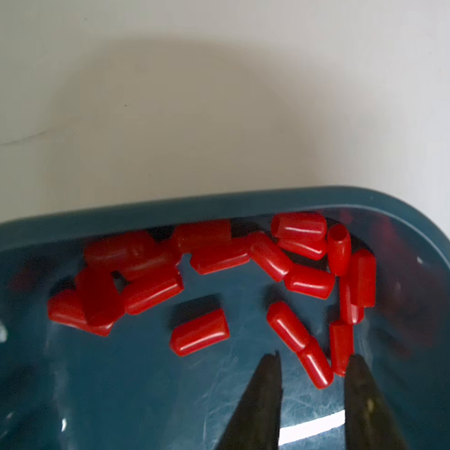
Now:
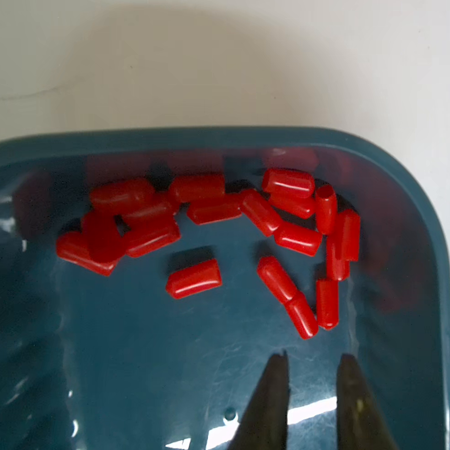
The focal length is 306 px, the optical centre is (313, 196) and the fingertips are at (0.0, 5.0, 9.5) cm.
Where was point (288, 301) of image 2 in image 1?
[301, 350]
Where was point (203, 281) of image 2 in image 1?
[210, 334]
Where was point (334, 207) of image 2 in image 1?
[347, 247]
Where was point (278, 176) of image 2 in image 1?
[288, 220]
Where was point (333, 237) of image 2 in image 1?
[347, 278]
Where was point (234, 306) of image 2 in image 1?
[243, 357]
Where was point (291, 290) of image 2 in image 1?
[304, 338]
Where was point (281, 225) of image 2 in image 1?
[292, 269]
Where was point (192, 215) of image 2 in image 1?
[196, 265]
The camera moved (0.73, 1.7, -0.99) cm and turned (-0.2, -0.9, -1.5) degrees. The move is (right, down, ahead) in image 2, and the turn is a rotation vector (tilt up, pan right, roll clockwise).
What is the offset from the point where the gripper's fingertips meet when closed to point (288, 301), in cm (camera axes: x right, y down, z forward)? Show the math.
In image 1: (301, 350)
Lens distortion: small
Corrected for the turn = (301, 350) rotated by (0.2, 0.9, 1.5) degrees = (302, 348)
Parallax in y = 348 - 301 = 47 px
Pixels from centre = 348 - 196 = 152 px
Depth = (focal length * move down - pixels from centre * move ahead) / parallax = (306 * 1.7 - 152 * (-0.99)) / 47 = (520.2 - (-150.48)) / 47 = 670.68 / 47 = 14.3 cm
Right of the camera ~ -1.2 cm
Down from the camera ~ 4.6 cm
Offset = (right, down, depth) - fingertips = (-1.2, 4.6, 14.3) - (0.0, 5.0, 9.5) = (-1.2, -0.4, 4.8) cm
Would closing now pinch that exact spot? no
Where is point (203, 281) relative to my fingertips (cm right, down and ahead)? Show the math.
In image 1: (210, 334)
Lens distortion: small
Corrected for the turn = (210, 334) rotated by (0.2, 0.9, 1.5) degrees = (212, 329)
Parallax in y = 329 - 281 = 48 px
Pixels from centre = 329 - 196 = 133 px
Depth = (focal length * move down - pixels from centre * move ahead) / parallax = (306 * 1.7 - 133 * (-0.99)) / 48 = (520.2 - (-131.67)) / 48 = 651.87 / 48 = 13.6 cm
Right of the camera ~ -4.9 cm
Down from the camera ~ 3.5 cm
Offset = (right, down, depth) - fingertips = (-4.9, 3.5, 13.6) - (0.0, 5.0, 9.5) = (-4.9, -1.5, 4.1) cm
Would closing now pinch that exact spot? no
